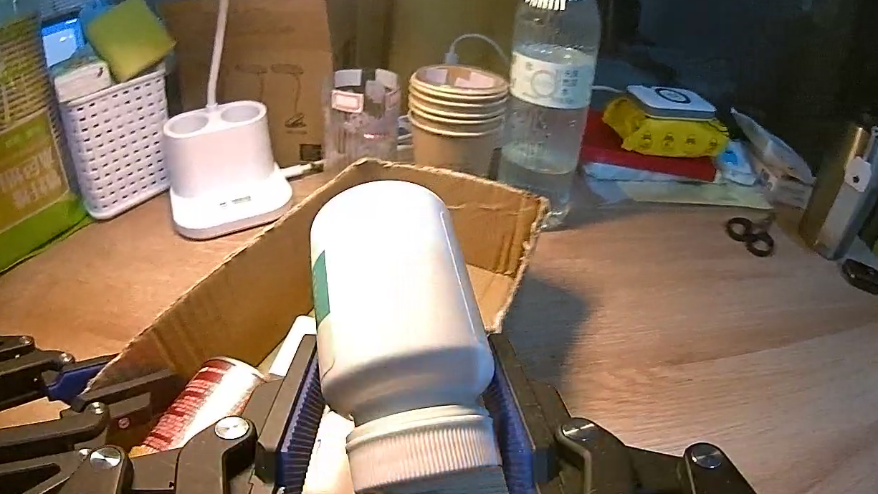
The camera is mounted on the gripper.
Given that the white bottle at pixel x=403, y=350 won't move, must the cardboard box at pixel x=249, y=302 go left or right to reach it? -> Right.
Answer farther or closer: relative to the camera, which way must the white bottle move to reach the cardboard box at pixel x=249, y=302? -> Farther.
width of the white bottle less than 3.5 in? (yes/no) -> Yes.
